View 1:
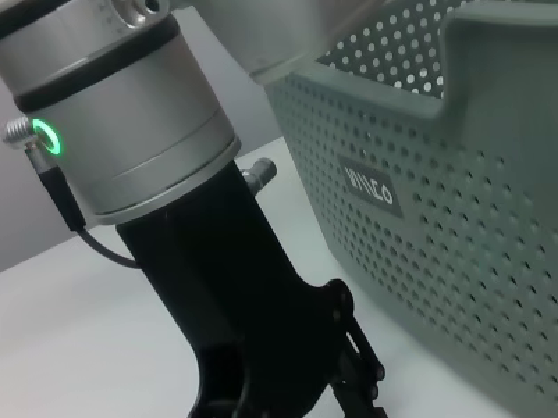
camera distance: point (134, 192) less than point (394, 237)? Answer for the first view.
yes

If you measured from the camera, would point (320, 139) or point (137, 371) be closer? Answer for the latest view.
point (320, 139)

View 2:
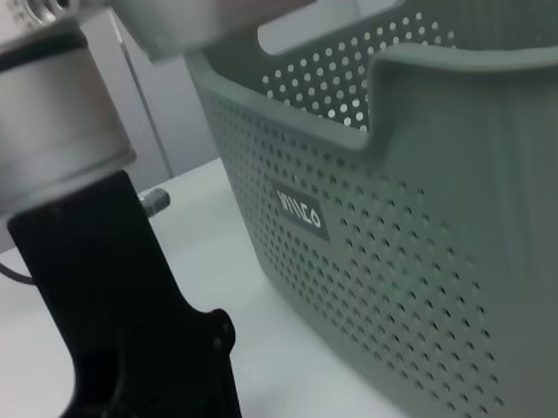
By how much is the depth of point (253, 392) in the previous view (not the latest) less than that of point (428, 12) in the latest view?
28cm

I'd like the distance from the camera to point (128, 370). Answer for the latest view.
~30cm

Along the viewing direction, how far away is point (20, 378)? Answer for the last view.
~52cm

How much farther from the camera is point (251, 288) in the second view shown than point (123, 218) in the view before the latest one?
27cm

